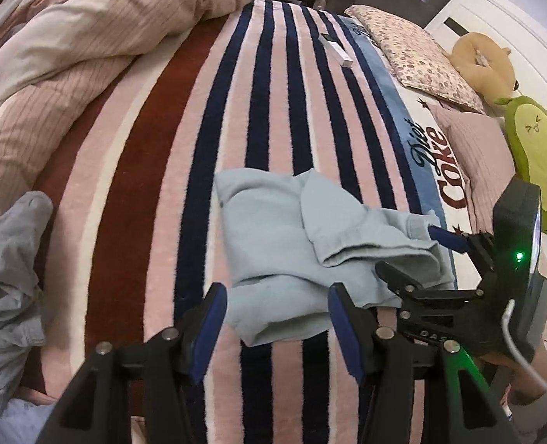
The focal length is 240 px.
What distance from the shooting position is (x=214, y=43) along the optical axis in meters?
0.424

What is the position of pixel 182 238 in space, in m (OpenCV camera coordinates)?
(-0.103, 0.018, 0.254)

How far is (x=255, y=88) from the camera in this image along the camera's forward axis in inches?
15.04

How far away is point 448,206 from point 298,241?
0.361 meters

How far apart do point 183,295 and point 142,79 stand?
0.391 meters

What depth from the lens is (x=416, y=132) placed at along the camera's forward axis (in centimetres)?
44.3

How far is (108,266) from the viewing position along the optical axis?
0.219 metres

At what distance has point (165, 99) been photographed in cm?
32.8

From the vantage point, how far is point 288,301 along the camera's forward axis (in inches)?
7.84

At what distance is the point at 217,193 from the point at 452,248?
10.95 inches

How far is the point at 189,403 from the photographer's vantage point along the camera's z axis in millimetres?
184

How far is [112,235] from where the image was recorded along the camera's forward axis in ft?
0.764

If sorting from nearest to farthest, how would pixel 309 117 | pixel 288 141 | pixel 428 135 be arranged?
pixel 288 141 → pixel 309 117 → pixel 428 135

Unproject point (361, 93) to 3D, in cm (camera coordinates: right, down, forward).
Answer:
(19.6, -28.9, 45.2)

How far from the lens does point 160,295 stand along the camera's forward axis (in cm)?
22.4

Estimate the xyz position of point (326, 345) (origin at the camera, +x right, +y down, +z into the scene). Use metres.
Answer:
(0.060, 0.141, 0.242)

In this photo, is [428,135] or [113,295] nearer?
[113,295]

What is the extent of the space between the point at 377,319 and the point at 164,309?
0.253m

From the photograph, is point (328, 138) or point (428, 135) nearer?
point (328, 138)

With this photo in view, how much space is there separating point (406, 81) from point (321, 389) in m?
0.730

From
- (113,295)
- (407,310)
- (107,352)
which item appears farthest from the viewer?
(113,295)

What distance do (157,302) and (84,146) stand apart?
0.259 m

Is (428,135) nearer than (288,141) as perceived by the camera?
No
